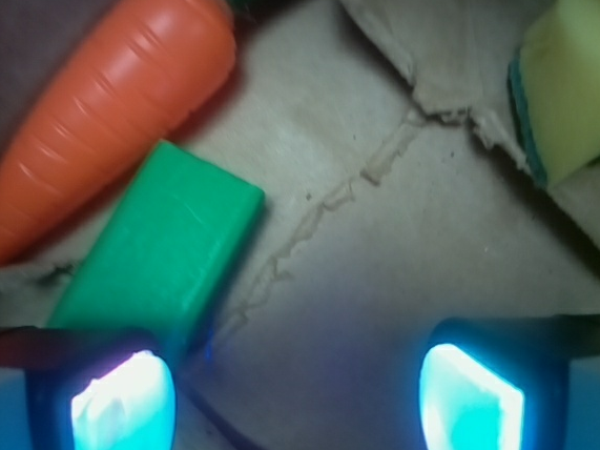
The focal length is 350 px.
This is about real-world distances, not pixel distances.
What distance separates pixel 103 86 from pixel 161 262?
4.0 cm

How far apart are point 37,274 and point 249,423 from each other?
0.218 feet

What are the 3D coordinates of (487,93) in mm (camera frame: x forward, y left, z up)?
(96, -52, 37)

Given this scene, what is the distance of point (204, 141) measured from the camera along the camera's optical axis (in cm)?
9.5

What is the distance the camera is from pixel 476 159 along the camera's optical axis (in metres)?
0.097

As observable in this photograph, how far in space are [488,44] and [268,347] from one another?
10.5cm

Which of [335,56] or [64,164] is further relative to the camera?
[335,56]

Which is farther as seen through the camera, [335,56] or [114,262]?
[335,56]

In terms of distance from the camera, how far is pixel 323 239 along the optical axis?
9.4cm

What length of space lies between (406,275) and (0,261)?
105 mm

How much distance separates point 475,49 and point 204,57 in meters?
0.075

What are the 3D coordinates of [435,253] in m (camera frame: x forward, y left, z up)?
(0.095, -0.037, -0.008)

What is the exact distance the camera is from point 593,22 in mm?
68

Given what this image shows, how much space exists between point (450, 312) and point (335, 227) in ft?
0.126

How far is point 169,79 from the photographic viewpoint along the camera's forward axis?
7.6 centimetres

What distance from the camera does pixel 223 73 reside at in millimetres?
84

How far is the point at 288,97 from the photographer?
9.6 cm

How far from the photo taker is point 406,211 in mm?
96

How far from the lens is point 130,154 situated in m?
0.081

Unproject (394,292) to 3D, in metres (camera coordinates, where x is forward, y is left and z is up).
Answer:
(0.094, -0.025, -0.018)
